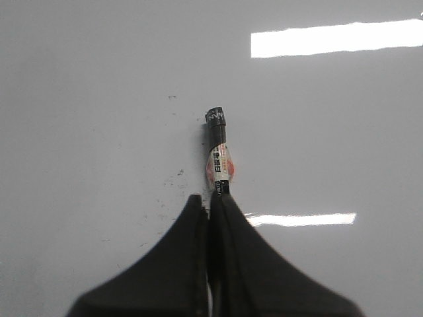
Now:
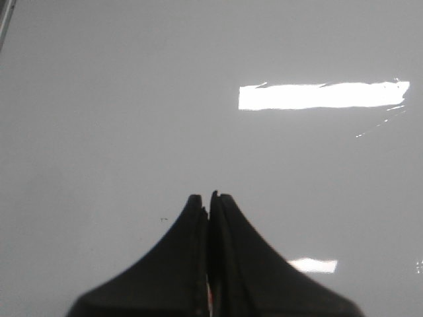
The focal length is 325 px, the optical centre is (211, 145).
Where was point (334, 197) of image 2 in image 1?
[371, 58]
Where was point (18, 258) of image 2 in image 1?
[13, 135]
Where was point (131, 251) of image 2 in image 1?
[138, 125]
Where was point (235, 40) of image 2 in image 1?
out of view
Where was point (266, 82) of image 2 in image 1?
out of view
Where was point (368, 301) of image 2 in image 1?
[412, 165]
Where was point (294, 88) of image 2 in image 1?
out of view
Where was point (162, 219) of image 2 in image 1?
[170, 91]
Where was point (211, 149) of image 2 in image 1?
[223, 14]
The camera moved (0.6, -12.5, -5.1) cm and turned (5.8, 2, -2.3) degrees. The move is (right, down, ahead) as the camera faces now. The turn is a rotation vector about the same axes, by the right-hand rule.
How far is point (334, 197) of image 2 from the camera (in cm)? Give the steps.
Same point in image 1: (371, 58)
Lens distortion: small
Without the rotation = (371, 58) rotated by (-5.8, -2, 2.3) degrees = (357, 100)
Shift in y = 100 - 197 = -97 px
Pixels from centre = 100 - 145 = -45 px
Depth = (focal length * move down - pixels from centre * move ahead) / shift = (325 * (-12.5) - (-45) * (-5.1)) / (-97) = (-4062.5 - 229.5) / (-97) = -4292 / (-97) = 44.2 cm
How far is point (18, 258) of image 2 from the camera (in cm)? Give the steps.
Same point in image 1: (13, 135)
Lens distortion: small
Without the rotation = (13, 135) rotated by (-5.8, -2, 2.3) degrees = (-3, 160)
Shift in y = 160 - 258 = -98 px
Pixels from centre = 160 - 145 = 15 px
Depth = (focal length * move down - pixels from centre * move ahead) / shift = (325 * (-12.5) - 15 * (-5.1)) / (-98) = (-4062.5 - (-76.5)) / (-98) = -3986 / (-98) = 40.7 cm
